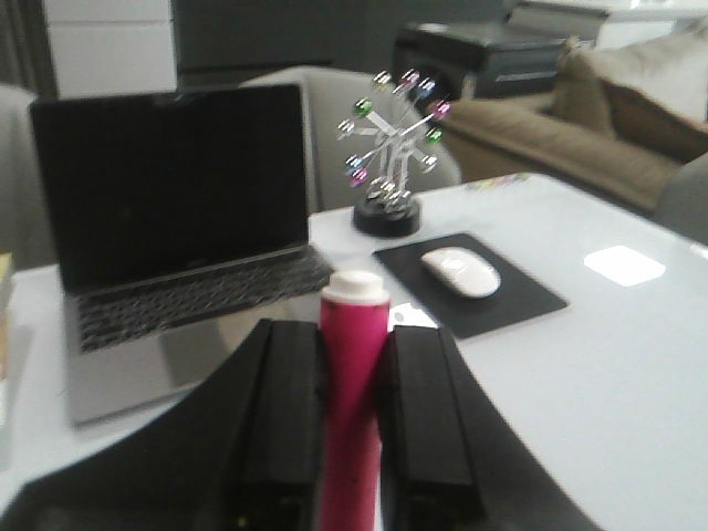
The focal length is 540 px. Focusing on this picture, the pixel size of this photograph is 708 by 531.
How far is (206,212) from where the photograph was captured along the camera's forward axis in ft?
2.274

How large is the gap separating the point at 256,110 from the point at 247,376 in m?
0.628

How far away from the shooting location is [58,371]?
529mm

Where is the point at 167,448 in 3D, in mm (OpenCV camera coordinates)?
(-25, 27, 72)

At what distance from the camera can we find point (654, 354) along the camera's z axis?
580mm

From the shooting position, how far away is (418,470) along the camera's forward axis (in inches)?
2.88

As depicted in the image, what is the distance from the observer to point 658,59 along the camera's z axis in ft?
6.475

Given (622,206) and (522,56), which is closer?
(622,206)

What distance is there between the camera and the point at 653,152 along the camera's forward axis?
1.399 meters

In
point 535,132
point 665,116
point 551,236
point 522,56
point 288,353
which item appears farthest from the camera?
point 522,56

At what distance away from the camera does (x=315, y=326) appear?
11.3cm

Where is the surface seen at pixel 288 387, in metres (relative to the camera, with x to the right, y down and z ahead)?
(-0.011, 0.025, 0.092)

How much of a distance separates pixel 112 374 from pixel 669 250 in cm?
75.1

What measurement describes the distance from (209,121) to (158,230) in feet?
0.488

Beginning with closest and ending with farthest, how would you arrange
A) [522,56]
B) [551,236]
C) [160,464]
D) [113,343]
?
[160,464], [113,343], [551,236], [522,56]

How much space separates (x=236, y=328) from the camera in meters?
0.583

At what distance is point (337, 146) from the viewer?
1073 mm

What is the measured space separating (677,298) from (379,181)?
1.396 ft

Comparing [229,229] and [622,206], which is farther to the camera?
[622,206]

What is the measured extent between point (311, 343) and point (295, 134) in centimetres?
63.5

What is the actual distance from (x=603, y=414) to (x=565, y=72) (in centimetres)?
163.1

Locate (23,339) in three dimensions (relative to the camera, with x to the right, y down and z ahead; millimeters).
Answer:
(-346, 102, 571)
